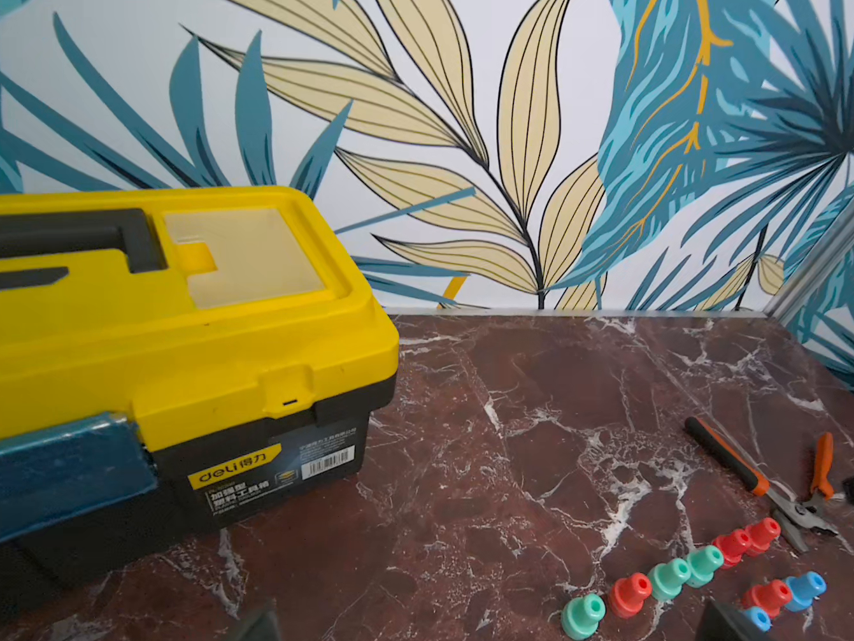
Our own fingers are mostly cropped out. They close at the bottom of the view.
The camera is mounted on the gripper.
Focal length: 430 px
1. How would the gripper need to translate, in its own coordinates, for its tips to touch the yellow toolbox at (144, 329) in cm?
left by 16.7 cm, up by 1.4 cm, forward by 13.2 cm
